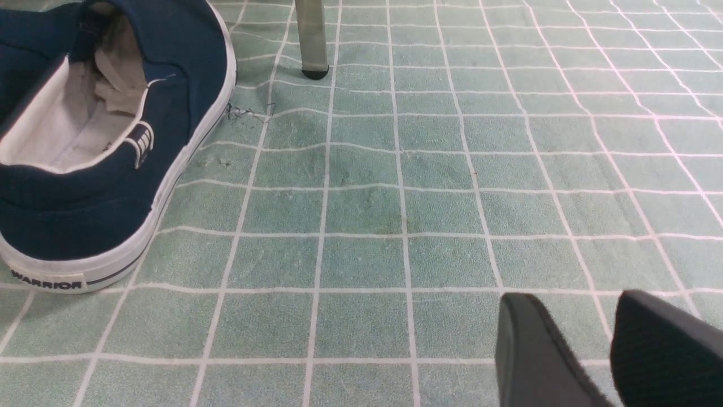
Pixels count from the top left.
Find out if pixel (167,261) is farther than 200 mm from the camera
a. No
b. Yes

b. Yes

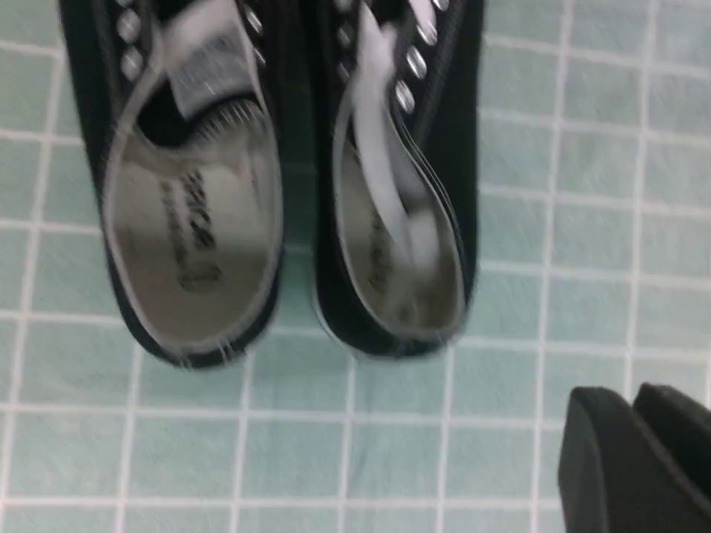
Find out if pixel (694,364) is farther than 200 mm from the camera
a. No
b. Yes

b. Yes

